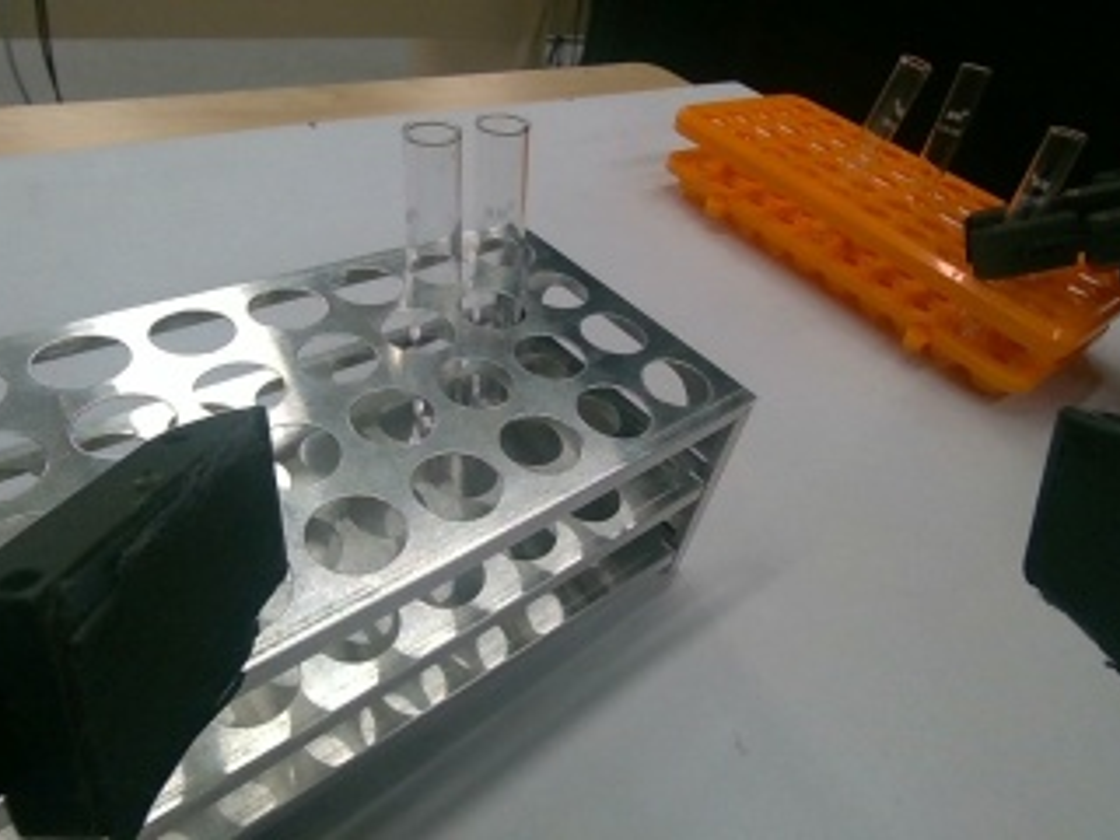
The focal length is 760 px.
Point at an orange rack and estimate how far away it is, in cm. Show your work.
Pixel: (827, 197)
Edge pixels: (686, 105), (1076, 352)
Apparent size = √((1076 − 686)² + (352 − 105)²) = 462 px
Actual size ≈ 24.5 cm
Distance = focal length × actual size ÷ apparent size = 760 × 24.5 ÷ 462 = 40.3 cm
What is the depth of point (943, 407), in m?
0.351
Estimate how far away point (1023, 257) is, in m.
0.329
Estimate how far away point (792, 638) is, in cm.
23.7
